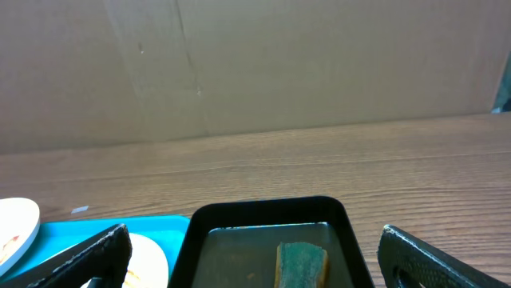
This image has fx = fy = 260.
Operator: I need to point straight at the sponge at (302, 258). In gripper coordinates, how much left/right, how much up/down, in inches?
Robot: 1.9 in right / 5.7 in down
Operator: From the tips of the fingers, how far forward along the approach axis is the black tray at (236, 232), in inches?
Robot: Approximately 7.5 in
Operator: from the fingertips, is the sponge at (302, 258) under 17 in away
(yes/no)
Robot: Yes
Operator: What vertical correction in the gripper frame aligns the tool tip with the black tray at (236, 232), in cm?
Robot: 17.8 cm down
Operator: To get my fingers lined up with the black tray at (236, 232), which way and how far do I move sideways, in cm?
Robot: 2.3 cm left
